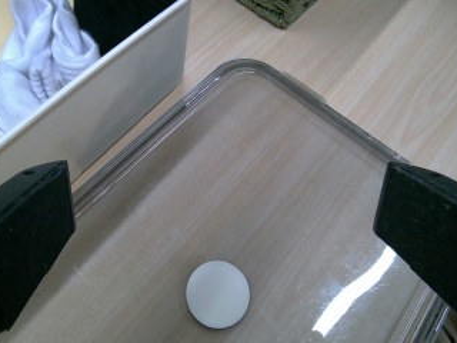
the small white disc width across	0.04 m
